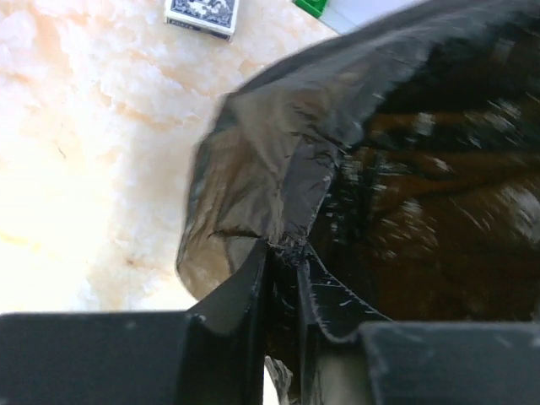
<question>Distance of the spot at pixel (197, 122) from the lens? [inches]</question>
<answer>14.0in.</answer>
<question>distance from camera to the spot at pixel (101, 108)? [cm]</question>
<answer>32.9cm.</answer>
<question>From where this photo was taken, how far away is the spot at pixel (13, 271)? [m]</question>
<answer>0.308m.</answer>
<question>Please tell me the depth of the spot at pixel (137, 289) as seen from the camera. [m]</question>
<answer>0.338m.</answer>
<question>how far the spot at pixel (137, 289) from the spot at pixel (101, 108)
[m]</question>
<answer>0.167m.</answer>
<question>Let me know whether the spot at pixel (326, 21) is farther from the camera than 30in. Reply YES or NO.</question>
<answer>NO.</answer>
